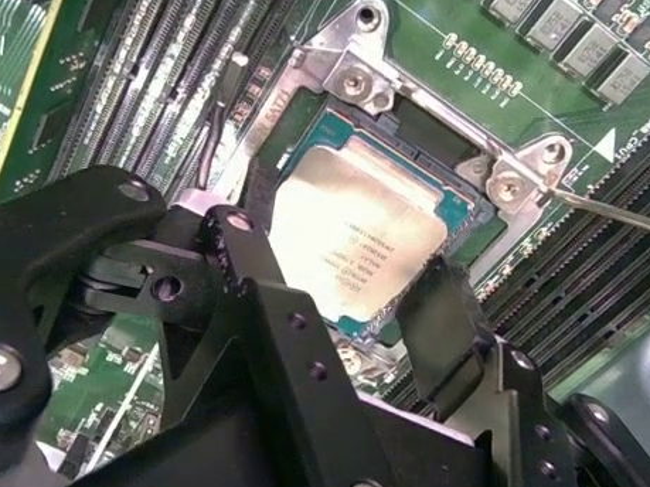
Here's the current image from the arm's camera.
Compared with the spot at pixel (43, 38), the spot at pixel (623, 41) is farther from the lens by 25 millimetres.
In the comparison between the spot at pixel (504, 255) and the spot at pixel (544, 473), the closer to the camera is the spot at pixel (544, 473).
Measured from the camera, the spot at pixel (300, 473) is 63 millimetres away.
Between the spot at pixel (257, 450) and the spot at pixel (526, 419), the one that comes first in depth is the spot at pixel (257, 450).
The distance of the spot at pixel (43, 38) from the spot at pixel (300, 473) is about 90 millimetres.
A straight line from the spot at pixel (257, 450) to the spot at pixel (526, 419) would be 48 millimetres long.
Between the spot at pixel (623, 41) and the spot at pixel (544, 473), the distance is 97 millimetres.
